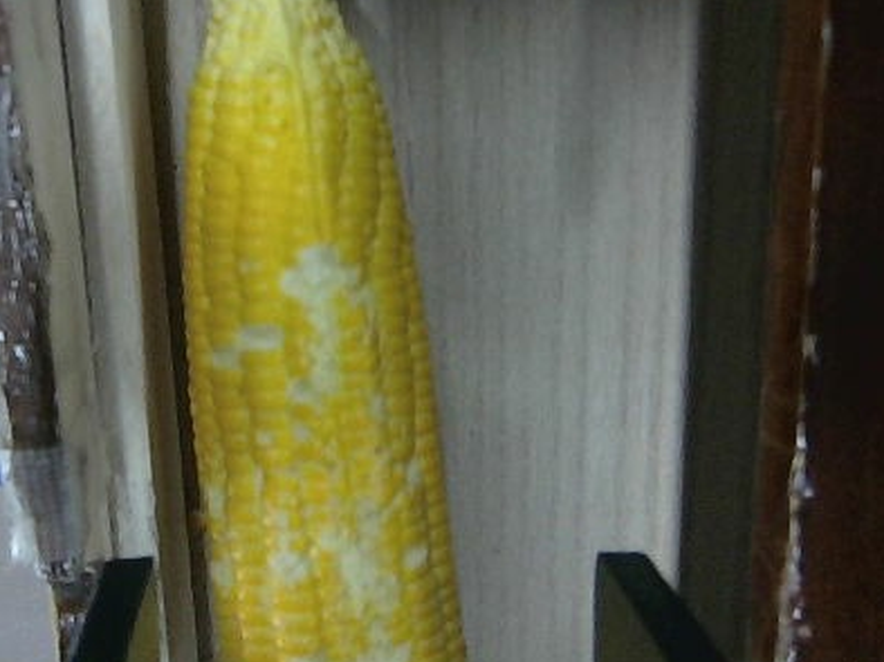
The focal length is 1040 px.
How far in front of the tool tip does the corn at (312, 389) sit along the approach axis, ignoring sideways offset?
Still 0.03 m.
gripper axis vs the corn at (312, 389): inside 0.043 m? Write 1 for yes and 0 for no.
1
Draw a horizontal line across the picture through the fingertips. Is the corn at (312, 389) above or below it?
The corn at (312, 389) appears above the fingertips in the picture.
